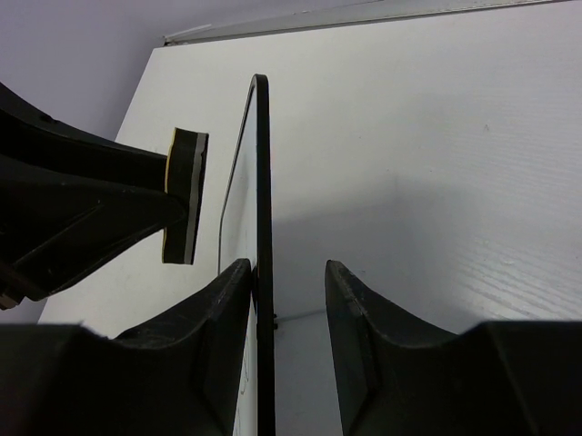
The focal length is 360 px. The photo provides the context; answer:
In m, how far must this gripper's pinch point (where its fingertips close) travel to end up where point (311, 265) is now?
0.15

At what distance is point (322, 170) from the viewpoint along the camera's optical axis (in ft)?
1.05

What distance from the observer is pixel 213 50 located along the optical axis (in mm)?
537

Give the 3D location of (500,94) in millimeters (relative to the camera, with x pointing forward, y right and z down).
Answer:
(237, 142, -82)

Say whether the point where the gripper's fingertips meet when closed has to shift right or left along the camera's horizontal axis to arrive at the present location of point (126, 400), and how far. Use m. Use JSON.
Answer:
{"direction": "left", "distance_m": 0.019}

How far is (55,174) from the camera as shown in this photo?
0.16 m

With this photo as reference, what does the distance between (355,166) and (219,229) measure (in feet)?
0.56

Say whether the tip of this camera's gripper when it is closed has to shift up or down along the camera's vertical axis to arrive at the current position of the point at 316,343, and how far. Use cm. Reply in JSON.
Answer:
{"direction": "down", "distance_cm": 7.8}

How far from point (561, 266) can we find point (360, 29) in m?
0.27

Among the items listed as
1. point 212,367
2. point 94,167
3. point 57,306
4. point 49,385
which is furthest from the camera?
point 57,306

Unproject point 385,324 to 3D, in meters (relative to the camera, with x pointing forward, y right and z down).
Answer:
(0.078, 0.021, 0.023)

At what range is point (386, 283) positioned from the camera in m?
0.25

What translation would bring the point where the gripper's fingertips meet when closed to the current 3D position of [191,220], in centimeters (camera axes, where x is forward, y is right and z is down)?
(3.6, -4.8, -1.7)

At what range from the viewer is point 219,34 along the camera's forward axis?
0.56 metres

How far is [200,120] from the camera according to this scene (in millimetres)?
498

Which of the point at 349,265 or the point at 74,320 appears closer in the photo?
the point at 349,265

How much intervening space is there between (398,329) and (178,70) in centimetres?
62.6

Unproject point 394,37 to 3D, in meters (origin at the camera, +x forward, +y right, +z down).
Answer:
(0.312, 0.092, -0.158)

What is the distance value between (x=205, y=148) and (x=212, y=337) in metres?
0.12

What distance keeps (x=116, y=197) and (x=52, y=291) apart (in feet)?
0.20

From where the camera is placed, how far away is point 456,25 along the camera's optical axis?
0.902ft

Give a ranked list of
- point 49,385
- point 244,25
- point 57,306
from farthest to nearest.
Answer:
1. point 57,306
2. point 244,25
3. point 49,385

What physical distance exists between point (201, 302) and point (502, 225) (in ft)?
0.63

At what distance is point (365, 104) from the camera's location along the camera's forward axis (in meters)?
0.31

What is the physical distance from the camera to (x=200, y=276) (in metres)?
0.39

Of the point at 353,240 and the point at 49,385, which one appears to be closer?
the point at 49,385

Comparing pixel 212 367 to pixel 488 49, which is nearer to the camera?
pixel 212 367
